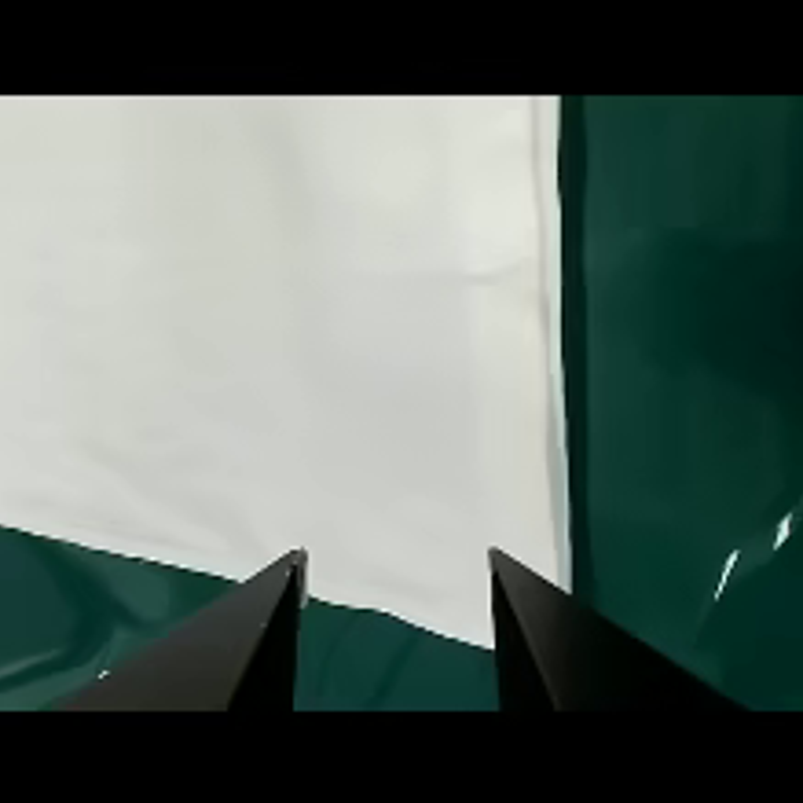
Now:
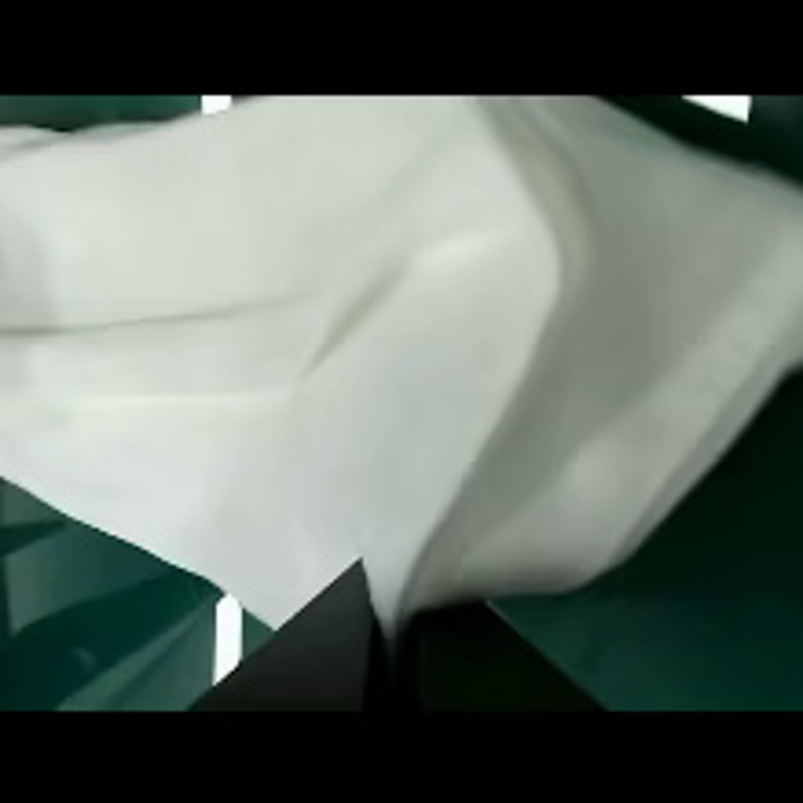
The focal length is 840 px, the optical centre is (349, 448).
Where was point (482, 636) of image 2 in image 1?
on the gripper
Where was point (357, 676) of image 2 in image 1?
on the gripper
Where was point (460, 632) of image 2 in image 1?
on the gripper
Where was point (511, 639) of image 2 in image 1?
on the gripper
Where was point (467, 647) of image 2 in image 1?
on the gripper
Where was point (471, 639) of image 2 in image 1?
on the gripper
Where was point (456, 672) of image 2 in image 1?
on the gripper
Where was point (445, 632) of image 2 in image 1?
on the gripper
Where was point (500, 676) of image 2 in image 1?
on the gripper
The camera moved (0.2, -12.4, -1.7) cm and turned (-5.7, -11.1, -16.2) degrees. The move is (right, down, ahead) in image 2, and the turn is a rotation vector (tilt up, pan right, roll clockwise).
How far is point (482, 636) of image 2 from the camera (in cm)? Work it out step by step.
Match in image 1: it moves with the camera, so can't triangulate
Depth: about 12.4 cm
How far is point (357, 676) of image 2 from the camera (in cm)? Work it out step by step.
Match in image 1: it moves with the camera, so can't triangulate
Depth: about 11.2 cm
